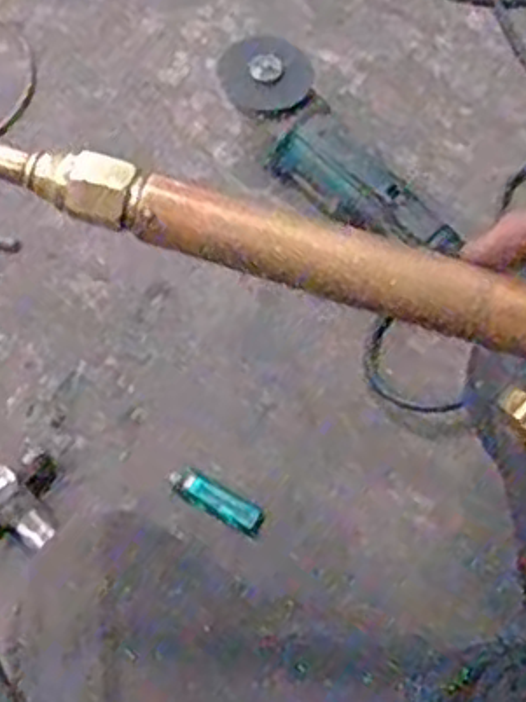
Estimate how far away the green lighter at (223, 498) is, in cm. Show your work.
Edges: (171, 474), (261, 526)
Actual size ≈ 8.7 cm
Size in the image = √((261 − 171)² + (526 − 474)²) = 104 px
Focal length ≈ 1000 px
Depth = focal length × actual size ÷ size in the image = 1000 × 8.7 ÷ 104 = 83.7 cm
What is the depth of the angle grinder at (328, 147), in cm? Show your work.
Edges: (256, 34), (445, 253)
Actual size ≈ 27.4 cm
Size in the image = √((445 − 256)² + (253 − 34)²) = 289 px
Depth = focal length × actual size ÷ size in the image = 1000 × 27.4 ÷ 289 = 94.8 cm
